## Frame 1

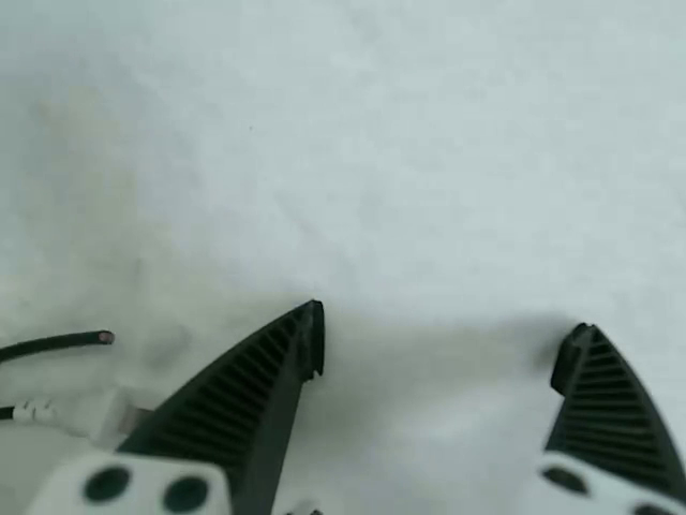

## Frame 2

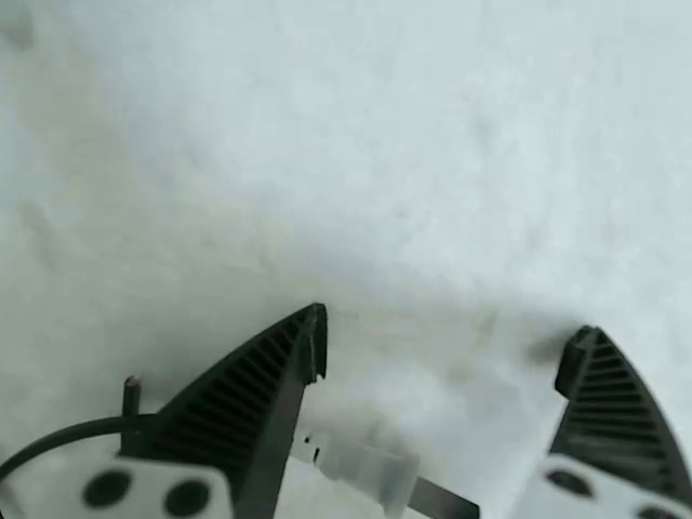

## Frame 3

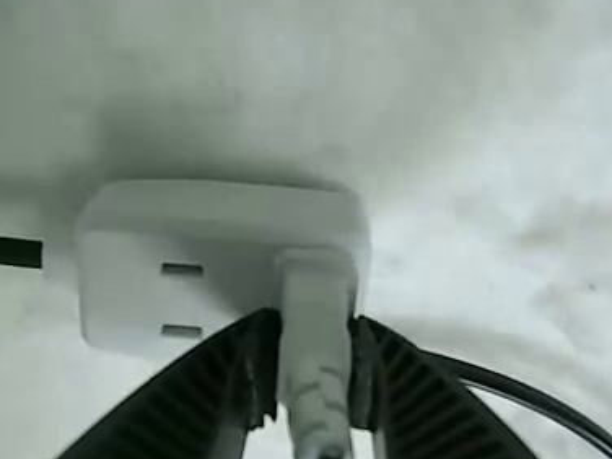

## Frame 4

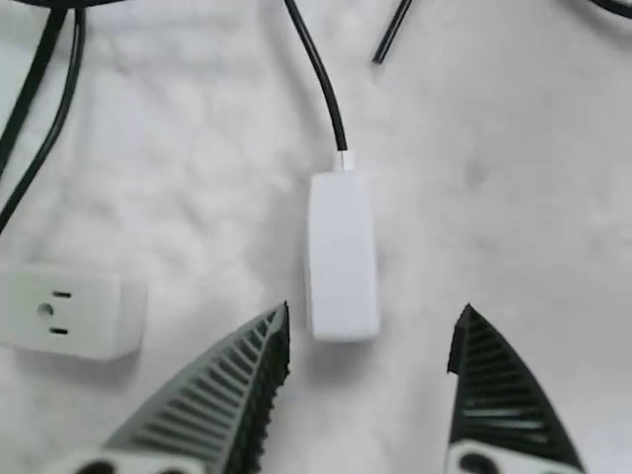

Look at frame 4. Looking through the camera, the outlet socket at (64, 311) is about 15.5 centimetres away.
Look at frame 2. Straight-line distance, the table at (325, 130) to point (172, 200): 4.2 centimetres.
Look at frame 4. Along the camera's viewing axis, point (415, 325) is 16.0 centimetres out.
